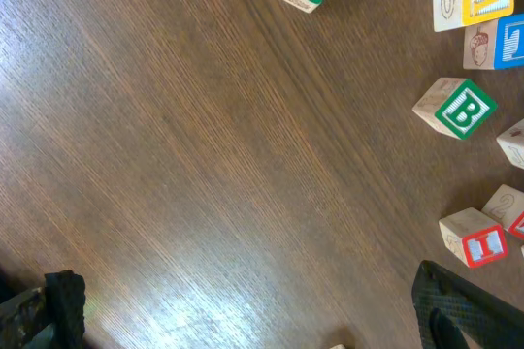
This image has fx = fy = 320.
> Going 20 centimetres along the direction the fingers point: short of the red-lettered block located at [517, 209] still? (Y/N)
N
> Which side of the fingers is the red-lettered block located at [517, 209] on, and how far over? A rough figure will do. Spell it out.
twenty-one centimetres right
